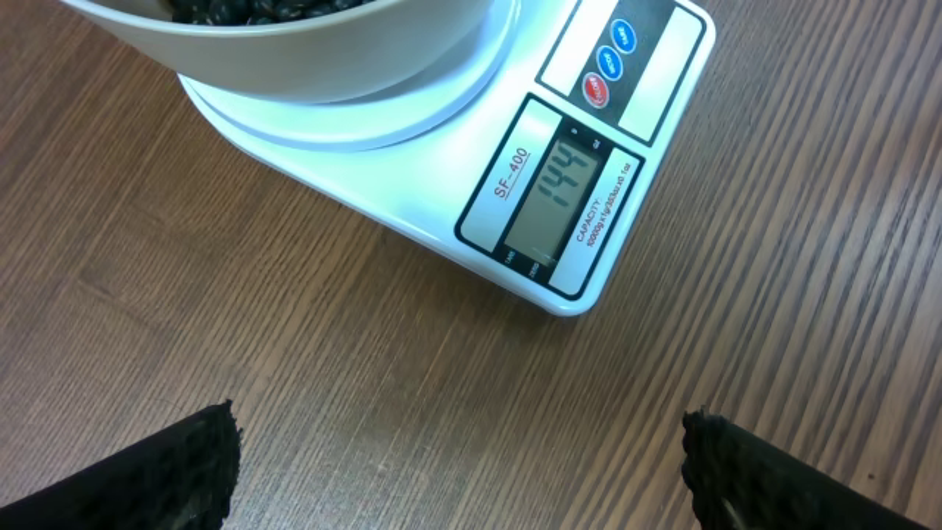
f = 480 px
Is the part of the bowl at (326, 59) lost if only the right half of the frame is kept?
yes
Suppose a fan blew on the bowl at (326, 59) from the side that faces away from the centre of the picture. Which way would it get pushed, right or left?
right
